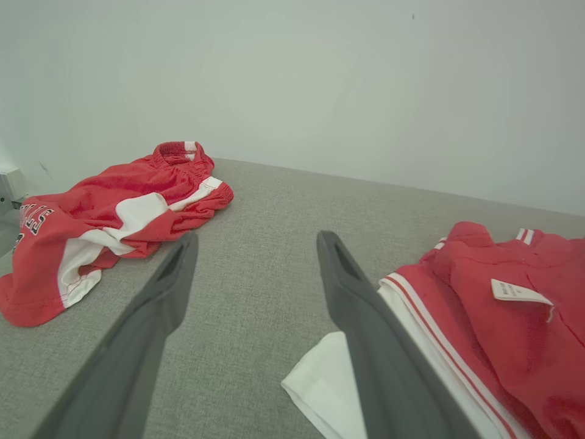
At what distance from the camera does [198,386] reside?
0.588 ft

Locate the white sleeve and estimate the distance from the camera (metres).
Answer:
(326, 384), 0.191 metres

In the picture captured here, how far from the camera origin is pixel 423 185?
0.675 m

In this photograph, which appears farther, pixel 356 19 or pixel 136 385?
pixel 356 19

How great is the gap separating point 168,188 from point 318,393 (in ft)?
0.889

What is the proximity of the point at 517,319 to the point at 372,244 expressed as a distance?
0.450ft

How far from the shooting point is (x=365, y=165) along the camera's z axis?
2.189 feet

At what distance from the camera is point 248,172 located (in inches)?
18.34

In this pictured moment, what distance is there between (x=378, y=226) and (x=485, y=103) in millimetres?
422

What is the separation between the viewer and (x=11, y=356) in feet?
0.567

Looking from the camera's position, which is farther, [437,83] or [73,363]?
[437,83]

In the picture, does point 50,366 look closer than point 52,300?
Yes

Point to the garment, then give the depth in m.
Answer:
(533, 342), 0.198 m

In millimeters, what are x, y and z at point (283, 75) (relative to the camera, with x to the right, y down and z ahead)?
(-20, -290, 601)

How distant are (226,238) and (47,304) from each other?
0.166 metres

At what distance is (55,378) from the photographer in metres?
0.168

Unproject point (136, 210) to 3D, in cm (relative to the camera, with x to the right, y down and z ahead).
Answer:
(-14.6, -0.9, 25.8)

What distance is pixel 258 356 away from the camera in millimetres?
201

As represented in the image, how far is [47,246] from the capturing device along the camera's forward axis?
205 mm
